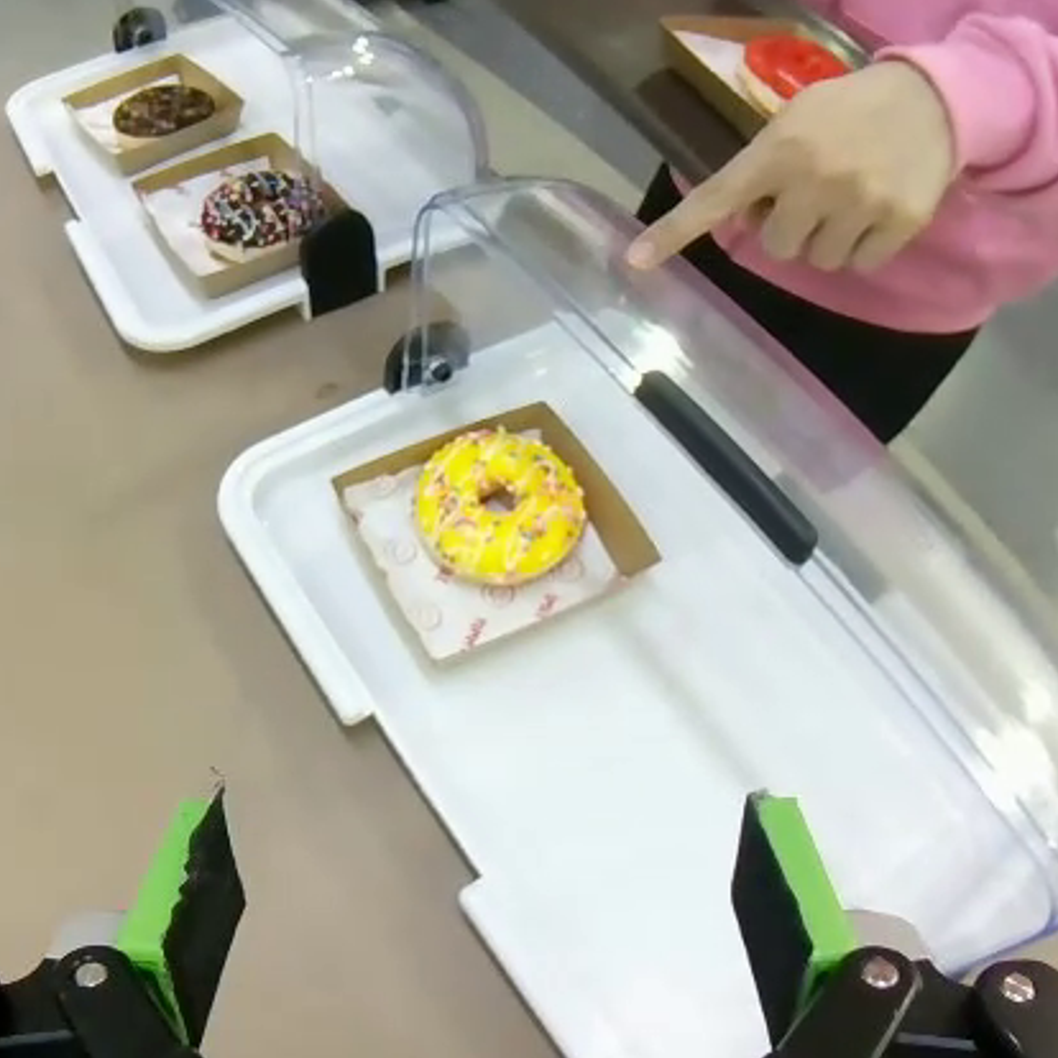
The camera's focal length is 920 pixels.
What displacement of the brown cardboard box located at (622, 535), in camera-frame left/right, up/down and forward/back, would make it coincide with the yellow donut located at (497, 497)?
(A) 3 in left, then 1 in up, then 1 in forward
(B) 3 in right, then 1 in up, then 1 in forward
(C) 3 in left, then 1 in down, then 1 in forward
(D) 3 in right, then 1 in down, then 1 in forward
A
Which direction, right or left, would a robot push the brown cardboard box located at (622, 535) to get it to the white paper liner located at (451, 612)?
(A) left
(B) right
A
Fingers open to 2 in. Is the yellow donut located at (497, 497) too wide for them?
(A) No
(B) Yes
B
